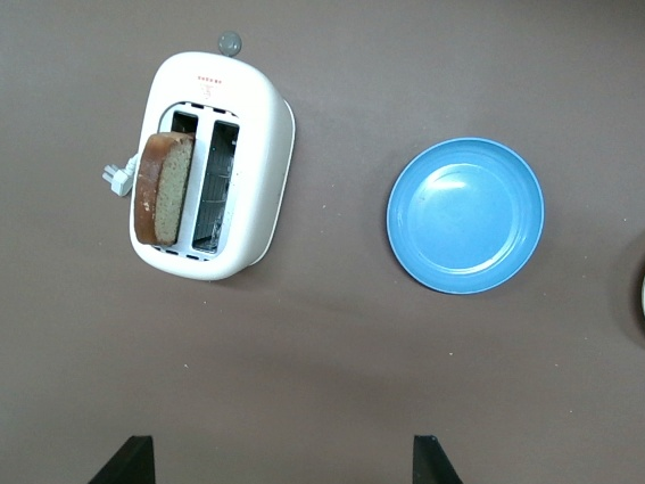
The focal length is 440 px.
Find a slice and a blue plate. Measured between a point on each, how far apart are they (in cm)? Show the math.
Slice: pixel (162, 182), depth ≈ 37.9 cm
Blue plate: pixel (466, 204), depth ≈ 57.1 cm
Difference across the image ≈ 33.0 cm
Depth difference = 57.1 - 37.9 = 19.2 cm
Distance = sqrt(difference across the image^2 + depth difference^2) = sqrt(33.0^2 + 19.2^2) = 38.2 cm
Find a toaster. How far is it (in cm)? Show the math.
Position in the image: (209, 96)
Opposite edges: (188, 276), (234, 58)
Size in the image = sqrt((234 - 188)^2 + (276 - 58)^2) = 223 px
Real size ≈ 21.6 cm
Depth = focal length * real size / size in the image = 440 * 21.6 / 223 = 42.6 cm
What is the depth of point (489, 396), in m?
0.624
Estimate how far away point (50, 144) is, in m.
0.598
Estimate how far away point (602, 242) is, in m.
0.577
